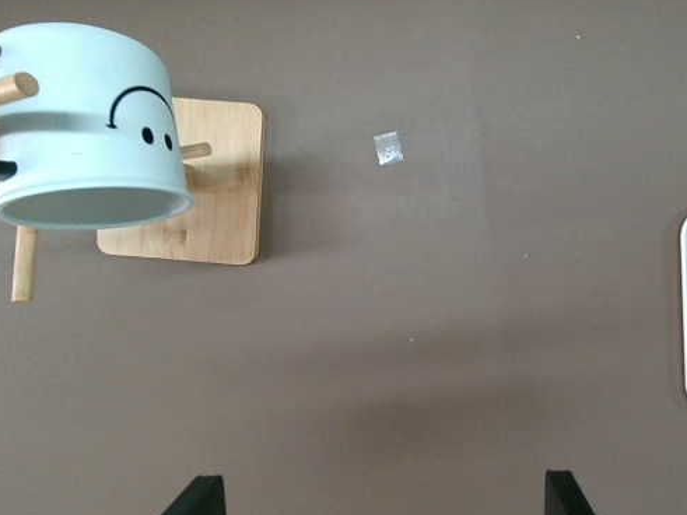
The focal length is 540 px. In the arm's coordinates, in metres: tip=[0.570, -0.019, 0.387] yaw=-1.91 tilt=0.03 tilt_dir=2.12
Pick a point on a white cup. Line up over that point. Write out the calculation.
White cup: pixel (93, 147)
Where the gripper would land: (420, 298)
Error right in the image ≈ -0.149 m
Error up in the image ≈ 0.118 m
Image right, in the arm's axes = (cos(yaw), sin(yaw)) = (cos(-1.91), sin(-1.91)) = (-0.333, -0.943)
Image up, in the arm's axes = (-sin(yaw), cos(yaw)) = (0.943, -0.333)
Move = error right × image right + error up × image up = -0.149 × (-0.333, -0.943) + 0.118 × (0.943, -0.333) = (0.161, 0.101) m
Target = tip + move = (0.570, -0.019) + (0.161, 0.101) = (0.731, 0.082) m
Distance to move = √(0.161² + 0.101²) = 0.190 m
Lined up before the move (within 0.02 m)? 0.190 ≥ 0.02, so no
